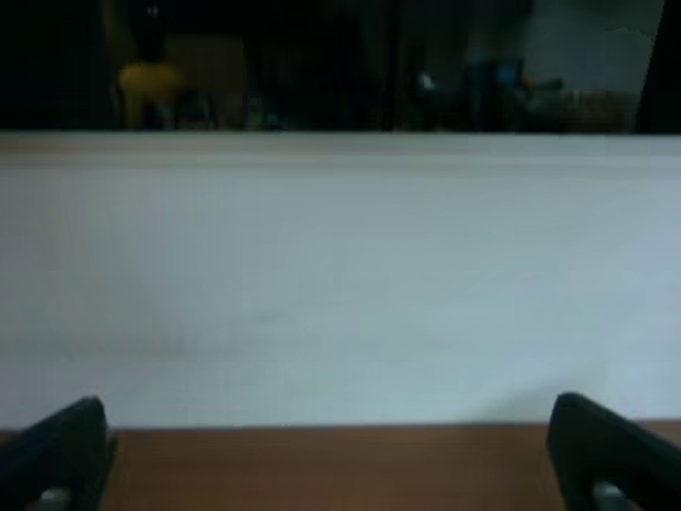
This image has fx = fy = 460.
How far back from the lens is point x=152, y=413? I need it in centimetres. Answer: It's roughly 61.9 cm from the lens.
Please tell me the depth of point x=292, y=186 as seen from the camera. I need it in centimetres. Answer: It's roughly 52.3 cm from the lens.
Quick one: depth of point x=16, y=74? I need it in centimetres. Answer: It's roughly 51.5 cm from the lens.
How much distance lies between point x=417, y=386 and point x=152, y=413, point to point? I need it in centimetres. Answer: Roughly 36.2 cm.
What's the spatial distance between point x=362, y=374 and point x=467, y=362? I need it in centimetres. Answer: Around 14.1 cm.
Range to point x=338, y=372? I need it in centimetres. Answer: Close to 61.2 cm.
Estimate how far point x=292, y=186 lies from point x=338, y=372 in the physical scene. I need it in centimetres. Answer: approx 25.5 cm
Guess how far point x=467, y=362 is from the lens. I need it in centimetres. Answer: Roughly 61.6 cm from the viewpoint.
